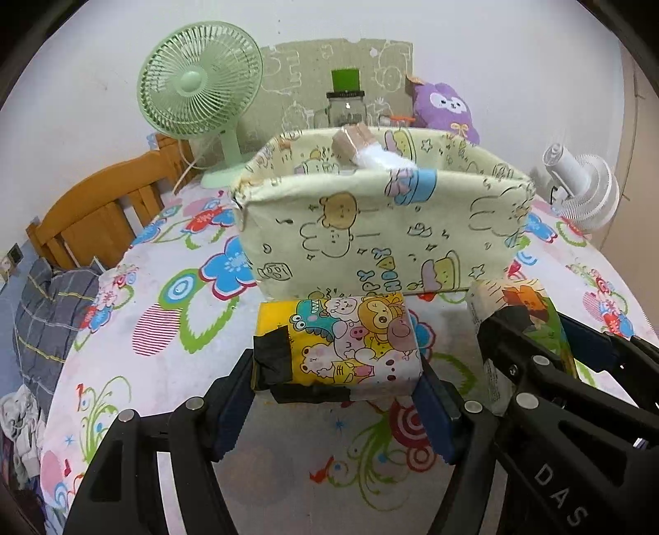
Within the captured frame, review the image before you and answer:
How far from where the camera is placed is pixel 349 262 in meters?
0.159

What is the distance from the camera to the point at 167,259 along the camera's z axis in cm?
25.9

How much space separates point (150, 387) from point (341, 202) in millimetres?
186

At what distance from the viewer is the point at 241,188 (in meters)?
0.122

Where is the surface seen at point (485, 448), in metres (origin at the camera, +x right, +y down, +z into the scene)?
(0.043, 0.046, 0.051)

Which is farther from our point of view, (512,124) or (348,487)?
(512,124)

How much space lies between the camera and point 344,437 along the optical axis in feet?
0.396

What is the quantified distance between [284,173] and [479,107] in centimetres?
62.6

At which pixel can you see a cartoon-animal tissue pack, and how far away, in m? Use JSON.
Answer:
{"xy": [337, 343], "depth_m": 0.108}

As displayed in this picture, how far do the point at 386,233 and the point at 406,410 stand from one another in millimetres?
104

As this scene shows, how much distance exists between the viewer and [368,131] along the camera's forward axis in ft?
0.702

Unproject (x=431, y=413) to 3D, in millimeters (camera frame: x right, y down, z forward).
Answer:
(36, 46, 80)

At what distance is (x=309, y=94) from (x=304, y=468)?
0.640 metres

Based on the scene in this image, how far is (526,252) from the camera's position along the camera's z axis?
0.216 meters

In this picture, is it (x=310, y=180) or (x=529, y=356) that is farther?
(x=310, y=180)

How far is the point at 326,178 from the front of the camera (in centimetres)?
11.8

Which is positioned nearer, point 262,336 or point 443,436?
point 443,436

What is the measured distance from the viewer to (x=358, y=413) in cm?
13.0
